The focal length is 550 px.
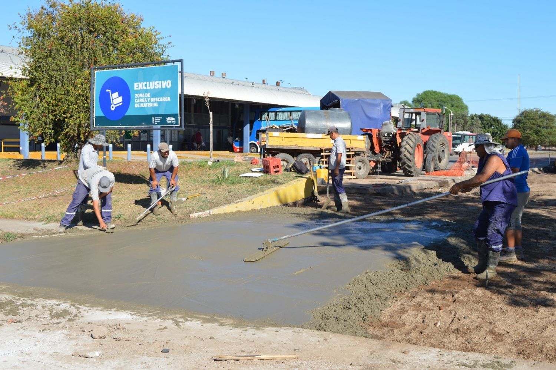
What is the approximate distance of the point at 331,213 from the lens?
10664 millimetres

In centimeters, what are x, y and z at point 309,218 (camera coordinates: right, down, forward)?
(57, 61, 1002)

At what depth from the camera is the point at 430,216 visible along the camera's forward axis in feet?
36.6

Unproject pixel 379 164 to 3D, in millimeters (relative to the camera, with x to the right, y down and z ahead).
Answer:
(3768, -769, 20203)

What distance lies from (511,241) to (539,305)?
6.32 ft

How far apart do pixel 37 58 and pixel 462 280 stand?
51.1 feet

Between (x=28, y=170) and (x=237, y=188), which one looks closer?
(x=237, y=188)

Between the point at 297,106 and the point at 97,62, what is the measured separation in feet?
81.5

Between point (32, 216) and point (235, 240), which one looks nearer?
point (235, 240)

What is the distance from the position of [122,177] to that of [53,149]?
2254 cm

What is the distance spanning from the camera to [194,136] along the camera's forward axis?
4034 cm

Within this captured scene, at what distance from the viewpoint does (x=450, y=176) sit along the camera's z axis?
64.1ft

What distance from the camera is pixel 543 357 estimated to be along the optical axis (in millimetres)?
4242

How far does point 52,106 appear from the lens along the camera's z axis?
17.5 metres

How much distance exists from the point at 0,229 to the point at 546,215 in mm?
10775

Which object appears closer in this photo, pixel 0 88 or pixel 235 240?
pixel 235 240

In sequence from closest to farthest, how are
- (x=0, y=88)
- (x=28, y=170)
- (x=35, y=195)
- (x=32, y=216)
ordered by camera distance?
1. (x=32, y=216)
2. (x=35, y=195)
3. (x=28, y=170)
4. (x=0, y=88)

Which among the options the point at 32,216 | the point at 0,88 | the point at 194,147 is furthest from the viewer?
the point at 194,147

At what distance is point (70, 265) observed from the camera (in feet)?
23.0

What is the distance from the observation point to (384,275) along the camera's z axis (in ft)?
20.3

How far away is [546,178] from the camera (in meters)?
22.7

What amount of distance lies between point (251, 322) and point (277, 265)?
5.96 feet

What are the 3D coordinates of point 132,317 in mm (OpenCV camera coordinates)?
(-1339, 1211, 5008)
